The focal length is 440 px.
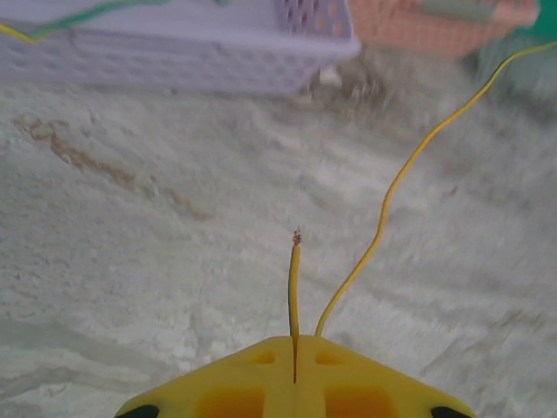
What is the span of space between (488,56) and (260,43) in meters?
0.346

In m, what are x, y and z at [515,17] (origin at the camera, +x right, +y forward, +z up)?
(0.197, 0.352, 0.160)

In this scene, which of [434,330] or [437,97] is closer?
[434,330]

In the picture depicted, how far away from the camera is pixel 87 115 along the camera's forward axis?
26.4 cm

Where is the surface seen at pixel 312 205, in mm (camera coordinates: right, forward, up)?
(25, 317, 3)

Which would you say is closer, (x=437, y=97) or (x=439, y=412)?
(x=439, y=412)

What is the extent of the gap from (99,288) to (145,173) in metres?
0.073

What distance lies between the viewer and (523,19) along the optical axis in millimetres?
356

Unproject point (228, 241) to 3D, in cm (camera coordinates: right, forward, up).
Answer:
(-3.2, 28.2, -2.1)

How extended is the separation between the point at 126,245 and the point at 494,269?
1.010ft

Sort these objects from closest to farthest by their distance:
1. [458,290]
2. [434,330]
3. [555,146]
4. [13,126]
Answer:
[13,126]
[434,330]
[458,290]
[555,146]

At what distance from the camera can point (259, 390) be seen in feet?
0.234

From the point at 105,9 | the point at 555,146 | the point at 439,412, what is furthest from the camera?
the point at 555,146

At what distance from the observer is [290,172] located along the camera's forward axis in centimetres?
31.6

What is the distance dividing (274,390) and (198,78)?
240 millimetres

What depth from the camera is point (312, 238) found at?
0.310 m

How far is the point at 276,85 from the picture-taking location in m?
0.301

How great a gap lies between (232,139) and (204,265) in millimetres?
90

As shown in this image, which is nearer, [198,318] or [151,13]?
[198,318]

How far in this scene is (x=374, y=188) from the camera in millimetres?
346

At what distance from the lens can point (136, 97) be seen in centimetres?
28.0

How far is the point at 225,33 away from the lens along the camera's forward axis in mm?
223

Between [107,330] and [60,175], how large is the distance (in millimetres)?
91
